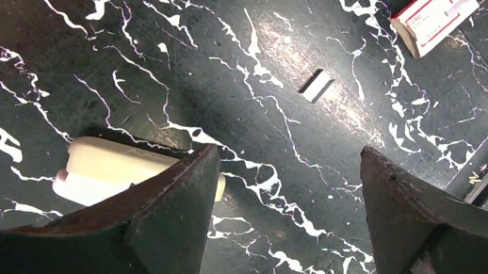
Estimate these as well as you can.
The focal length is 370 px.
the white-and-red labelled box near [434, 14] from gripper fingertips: 20.8 centimeters.
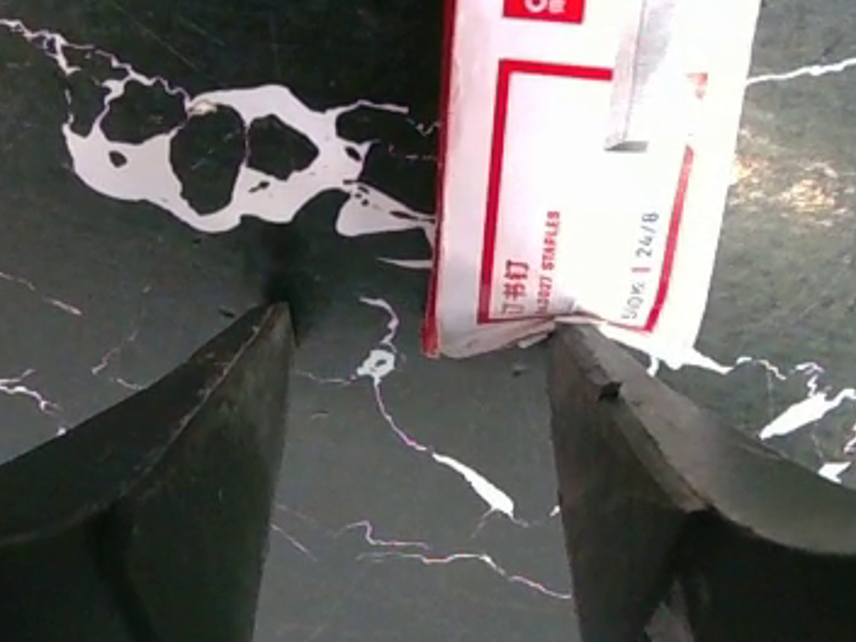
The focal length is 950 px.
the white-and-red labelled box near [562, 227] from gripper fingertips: 3.2 centimeters.
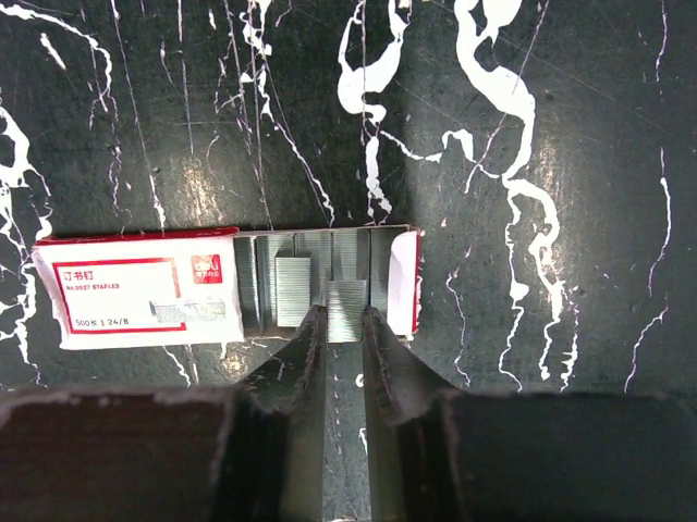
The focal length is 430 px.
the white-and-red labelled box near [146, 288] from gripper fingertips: 7.0 centimeters.
